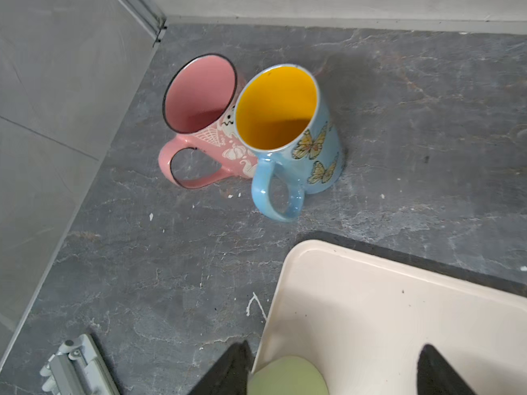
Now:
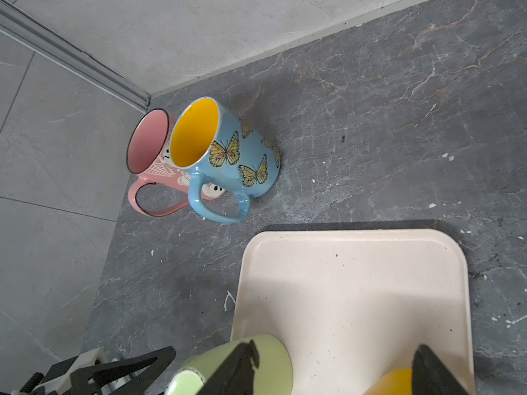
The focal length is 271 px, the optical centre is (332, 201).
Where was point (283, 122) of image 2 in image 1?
[351, 114]
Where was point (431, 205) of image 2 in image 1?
[523, 268]
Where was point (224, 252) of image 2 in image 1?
[254, 245]
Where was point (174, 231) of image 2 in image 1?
[186, 200]
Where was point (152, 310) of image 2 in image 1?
[144, 288]
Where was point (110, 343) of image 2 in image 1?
[77, 312]
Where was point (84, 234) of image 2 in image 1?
[52, 166]
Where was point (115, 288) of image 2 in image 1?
[92, 246]
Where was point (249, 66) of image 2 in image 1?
[313, 30]
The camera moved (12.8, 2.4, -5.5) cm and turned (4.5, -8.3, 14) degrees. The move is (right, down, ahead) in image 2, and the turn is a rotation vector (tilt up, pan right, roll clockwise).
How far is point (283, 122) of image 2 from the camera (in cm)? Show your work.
In image 1: (351, 114)
Lens distortion: small
Corrected for the turn = (351, 114) rotated by (-4.5, 8.3, -14) degrees = (371, 129)
Parallax in x = 371 - 283 = 88 px
Pixels from centre = 371 - 332 = 39 px
Depth = (focal length · move right - pixels from centre · move ahead) / parallax = (271 · 12.8 - 39 · (-5.5)) / 88 = (3468.8 - (-214.5)) / 88 = 3683.3 / 88 = 41.9 cm
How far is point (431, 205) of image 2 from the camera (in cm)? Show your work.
In image 1: (523, 268)
Lens distortion: small
Corrected for the turn = (523, 268) rotated by (-4.5, 8.3, -14) degrees = (609, 240)
Parallax in x = 609 - 431 = 178 px
Pixels from centre = 609 - 332 = 277 px
Depth = (focal length · move right - pixels from centre · move ahead) / parallax = (271 · 12.8 - 277 · (-5.5)) / 178 = (3468.8 - (-1523.5)) / 178 = 4992.3 / 178 = 28.0 cm
